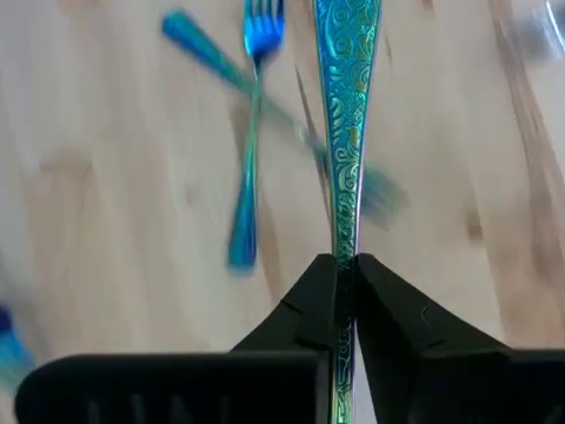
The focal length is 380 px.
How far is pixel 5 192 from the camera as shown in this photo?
9.68 inches

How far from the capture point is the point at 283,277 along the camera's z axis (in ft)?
0.754

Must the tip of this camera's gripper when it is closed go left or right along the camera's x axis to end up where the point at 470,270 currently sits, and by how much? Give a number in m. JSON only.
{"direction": "right", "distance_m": 0.091}

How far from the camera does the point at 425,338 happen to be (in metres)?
0.061

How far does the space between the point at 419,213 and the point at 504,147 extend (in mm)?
63

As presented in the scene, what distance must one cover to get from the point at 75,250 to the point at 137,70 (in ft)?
0.375

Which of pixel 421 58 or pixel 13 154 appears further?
pixel 13 154

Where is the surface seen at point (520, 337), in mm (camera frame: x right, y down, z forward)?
(142, 75, 216)

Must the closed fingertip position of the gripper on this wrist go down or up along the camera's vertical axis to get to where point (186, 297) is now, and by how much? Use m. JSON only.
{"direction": "down", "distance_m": 0.033}

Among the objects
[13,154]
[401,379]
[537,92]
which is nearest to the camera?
[401,379]

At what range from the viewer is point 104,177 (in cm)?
23.9

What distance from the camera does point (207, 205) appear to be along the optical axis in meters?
0.233

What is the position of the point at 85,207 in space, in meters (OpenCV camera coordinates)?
(-0.118, -0.003, 0.241)

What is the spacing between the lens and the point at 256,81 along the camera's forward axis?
0.228 m

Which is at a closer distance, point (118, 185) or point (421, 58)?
point (421, 58)

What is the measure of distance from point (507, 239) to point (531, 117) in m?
0.073

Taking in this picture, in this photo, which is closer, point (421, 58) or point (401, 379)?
point (401, 379)

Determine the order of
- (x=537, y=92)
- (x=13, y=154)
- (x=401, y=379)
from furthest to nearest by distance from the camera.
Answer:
(x=13, y=154) > (x=537, y=92) > (x=401, y=379)

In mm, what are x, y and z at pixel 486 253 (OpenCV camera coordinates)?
(121, 25, 217)

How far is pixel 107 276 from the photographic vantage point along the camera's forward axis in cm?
24.1

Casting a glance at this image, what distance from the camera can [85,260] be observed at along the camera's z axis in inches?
9.52

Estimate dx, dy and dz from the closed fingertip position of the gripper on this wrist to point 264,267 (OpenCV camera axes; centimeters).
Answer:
(-3.0, 1.6, 12.3)

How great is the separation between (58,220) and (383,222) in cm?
19.5

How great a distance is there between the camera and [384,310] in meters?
0.073

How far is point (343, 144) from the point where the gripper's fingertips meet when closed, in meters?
0.037

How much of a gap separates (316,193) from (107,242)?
12.9 cm

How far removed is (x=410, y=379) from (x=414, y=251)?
170 mm
